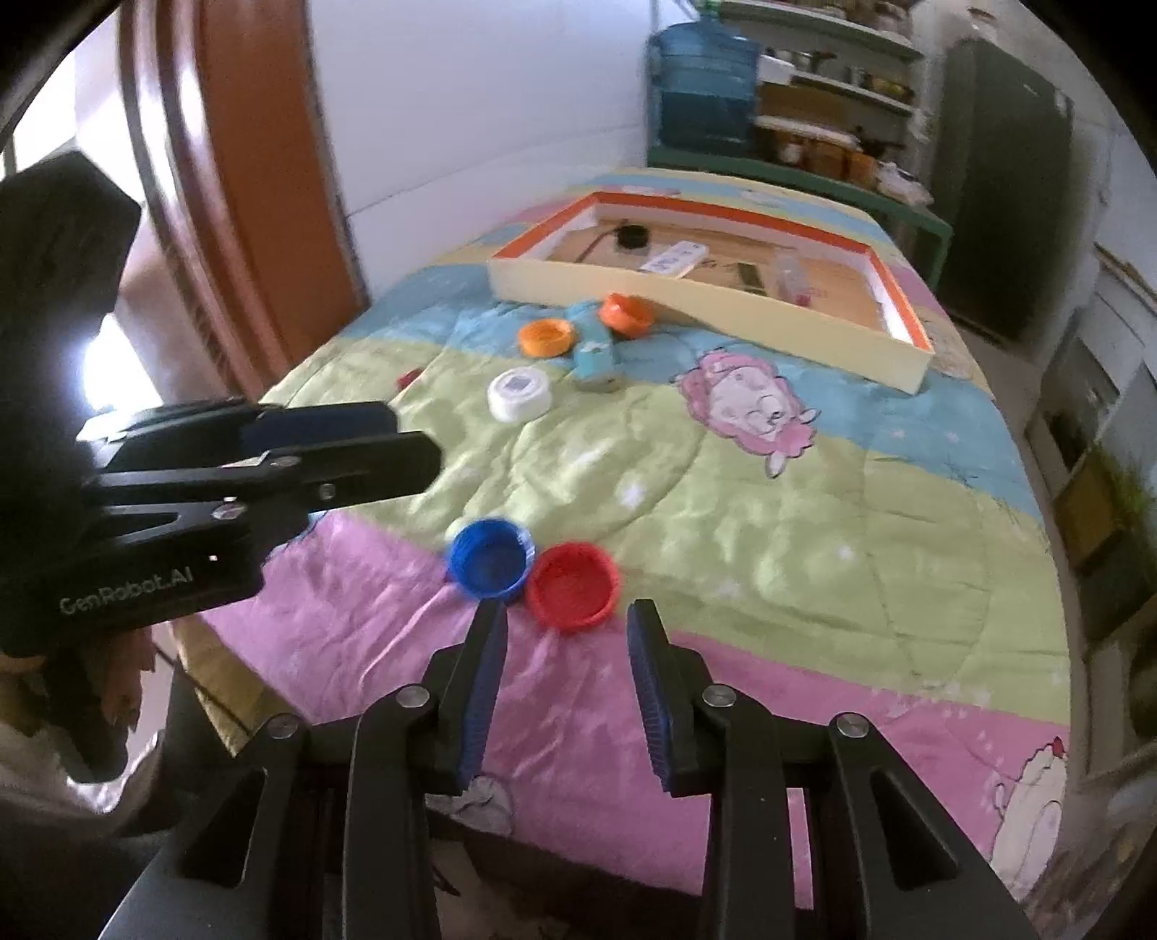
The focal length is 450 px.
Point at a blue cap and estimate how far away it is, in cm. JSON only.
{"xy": [489, 557], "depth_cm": 16.0}
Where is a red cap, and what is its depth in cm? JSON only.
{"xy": [573, 586], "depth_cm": 15.1}
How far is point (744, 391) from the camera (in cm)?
21.9
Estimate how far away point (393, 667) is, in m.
0.136
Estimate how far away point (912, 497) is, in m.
0.170
